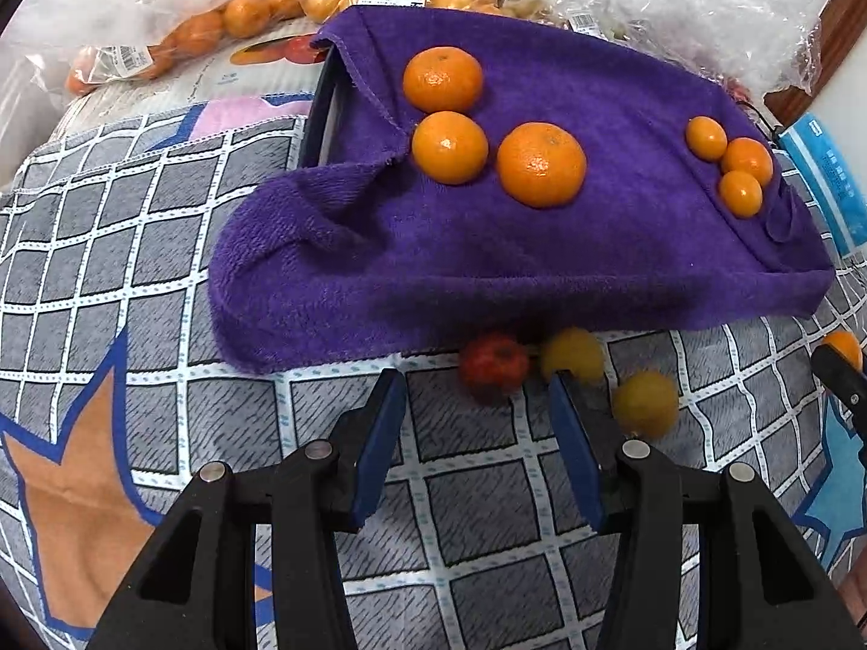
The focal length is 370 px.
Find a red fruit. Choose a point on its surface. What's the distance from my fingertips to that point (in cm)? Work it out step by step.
Where the fingertips would meet: at (476, 380), depth ~ 13.1 cm
Red fruit: at (495, 365), depth ~ 11.6 cm
Ahead = object depth - fingertip depth = 11.6 - 13.1 = -1.5 cm
Right of the fingertips ~ 0.6 cm
Down from the fingertips ~ -0.9 cm
Straight-line distance = sqrt(ahead**2 + right**2 + down**2) = sqrt((-1.5)**2 + 0.6**2 + (-0.9)**2) = 1.8 cm
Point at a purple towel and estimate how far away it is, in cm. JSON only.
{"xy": [347, 258], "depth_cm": 11.6}
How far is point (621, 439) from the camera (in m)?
0.079
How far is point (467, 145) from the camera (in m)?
0.147
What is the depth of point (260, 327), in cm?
9.6
